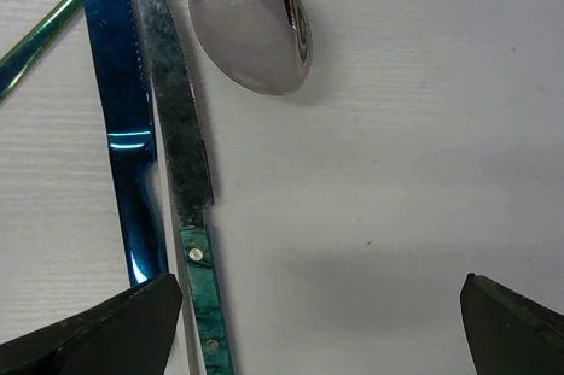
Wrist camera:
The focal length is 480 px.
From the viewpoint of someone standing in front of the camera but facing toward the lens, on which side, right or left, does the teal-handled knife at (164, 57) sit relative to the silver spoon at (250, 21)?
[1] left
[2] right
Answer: 2
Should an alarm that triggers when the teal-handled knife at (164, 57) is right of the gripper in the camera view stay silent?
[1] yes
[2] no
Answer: 1
